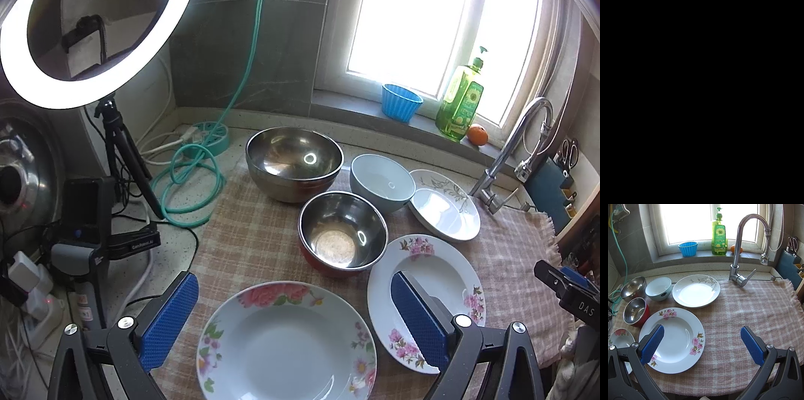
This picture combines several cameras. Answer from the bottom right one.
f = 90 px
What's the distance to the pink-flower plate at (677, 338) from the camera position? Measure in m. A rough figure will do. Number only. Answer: 0.25
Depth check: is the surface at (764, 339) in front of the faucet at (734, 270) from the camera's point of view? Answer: Yes
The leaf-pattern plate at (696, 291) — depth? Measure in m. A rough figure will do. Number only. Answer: 0.37
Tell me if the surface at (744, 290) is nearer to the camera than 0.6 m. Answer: Yes
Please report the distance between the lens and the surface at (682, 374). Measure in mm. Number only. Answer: 186
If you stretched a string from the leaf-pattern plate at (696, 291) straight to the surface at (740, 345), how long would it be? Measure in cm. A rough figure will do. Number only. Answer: 26
